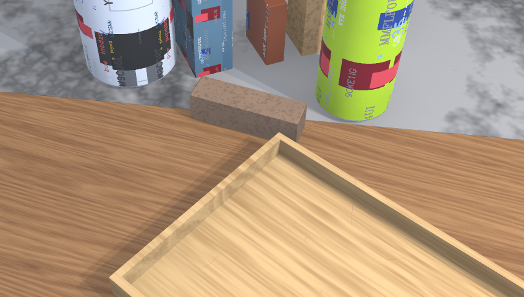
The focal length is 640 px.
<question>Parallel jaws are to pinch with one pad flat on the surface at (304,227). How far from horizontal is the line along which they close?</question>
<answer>Approximately 90°.</answer>
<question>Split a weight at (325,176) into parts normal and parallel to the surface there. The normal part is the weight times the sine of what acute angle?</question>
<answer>Approximately 0°.</answer>
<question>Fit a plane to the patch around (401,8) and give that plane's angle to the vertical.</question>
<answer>Approximately 0°.</answer>
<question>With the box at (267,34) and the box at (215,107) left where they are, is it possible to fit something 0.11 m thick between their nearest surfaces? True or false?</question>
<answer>False.</answer>
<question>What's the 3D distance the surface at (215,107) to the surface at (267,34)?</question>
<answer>Approximately 0.07 m.</answer>
